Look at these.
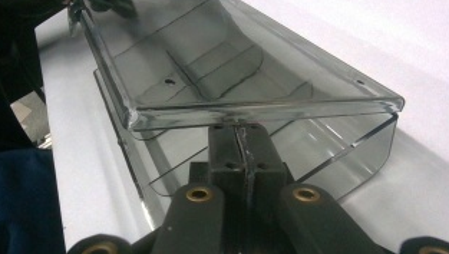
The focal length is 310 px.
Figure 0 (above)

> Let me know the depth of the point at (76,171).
about 9.7 inches
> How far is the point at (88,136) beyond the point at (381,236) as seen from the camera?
about 4.5 inches
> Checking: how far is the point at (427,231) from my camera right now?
about 6.0 inches
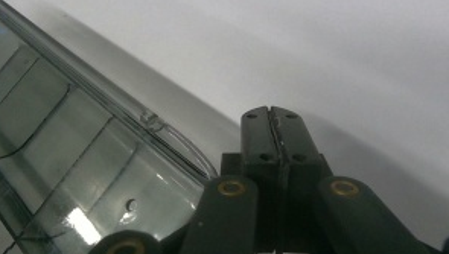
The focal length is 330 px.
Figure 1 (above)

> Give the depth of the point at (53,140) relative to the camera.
about 6.7 inches
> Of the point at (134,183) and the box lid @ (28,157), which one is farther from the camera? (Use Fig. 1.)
the box lid @ (28,157)
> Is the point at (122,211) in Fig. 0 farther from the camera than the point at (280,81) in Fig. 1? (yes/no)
yes
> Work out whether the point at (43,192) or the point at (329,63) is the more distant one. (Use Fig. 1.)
the point at (43,192)
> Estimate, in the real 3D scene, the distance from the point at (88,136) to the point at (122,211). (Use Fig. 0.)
about 3.7 inches
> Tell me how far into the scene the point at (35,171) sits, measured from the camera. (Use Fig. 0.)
about 11.2 inches
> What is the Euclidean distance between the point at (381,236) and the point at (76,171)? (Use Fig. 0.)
about 8.6 inches
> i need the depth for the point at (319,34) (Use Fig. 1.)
about 5.6 inches
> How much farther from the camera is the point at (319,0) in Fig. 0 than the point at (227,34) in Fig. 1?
5.2 inches
